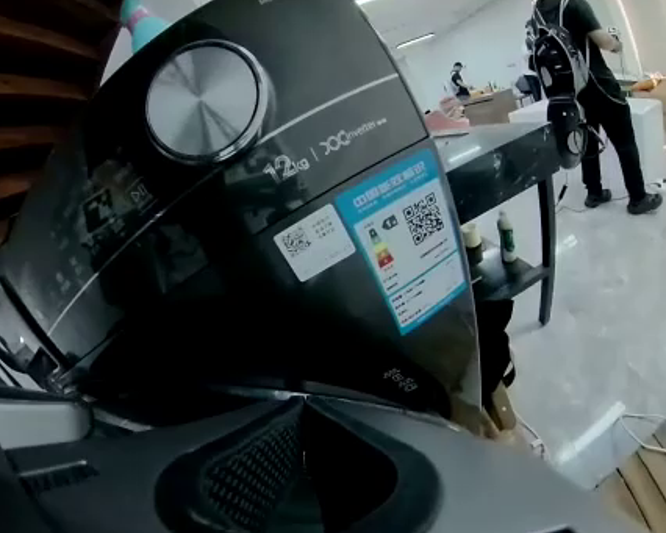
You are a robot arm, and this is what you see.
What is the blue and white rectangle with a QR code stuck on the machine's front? An energy label sticker
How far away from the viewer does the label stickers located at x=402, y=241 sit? Its depth is about 14.9 cm.
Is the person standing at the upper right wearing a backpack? Yes, that person has a backpack on.
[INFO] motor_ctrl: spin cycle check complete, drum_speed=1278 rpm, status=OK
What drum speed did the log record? 1278 rpm
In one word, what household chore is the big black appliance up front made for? Laundry
